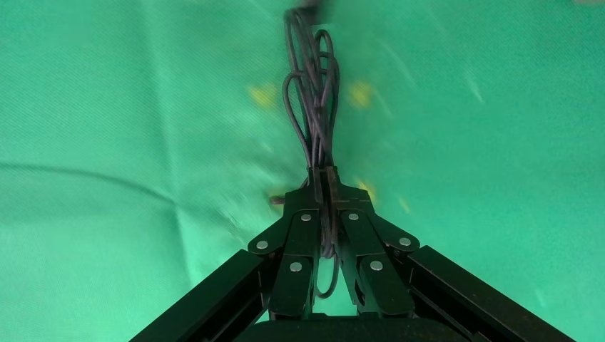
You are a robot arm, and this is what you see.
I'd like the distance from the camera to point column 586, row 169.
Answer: Point column 586, row 169 sits about 210 millimetres away.
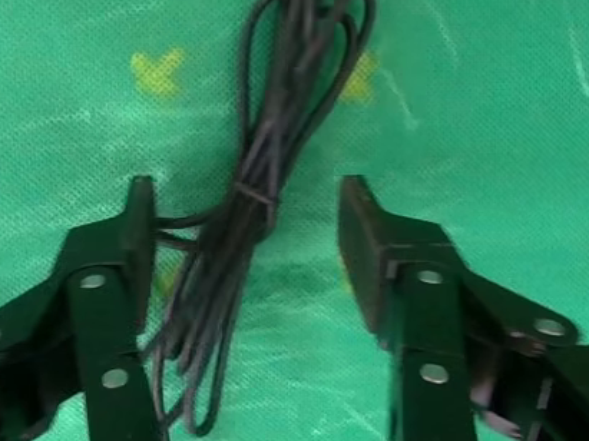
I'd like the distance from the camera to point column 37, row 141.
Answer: Point column 37, row 141 sits about 161 millimetres away.
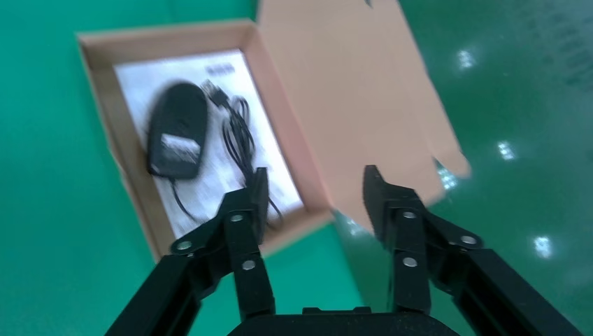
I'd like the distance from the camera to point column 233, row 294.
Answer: Point column 233, row 294 sits about 316 millimetres away.
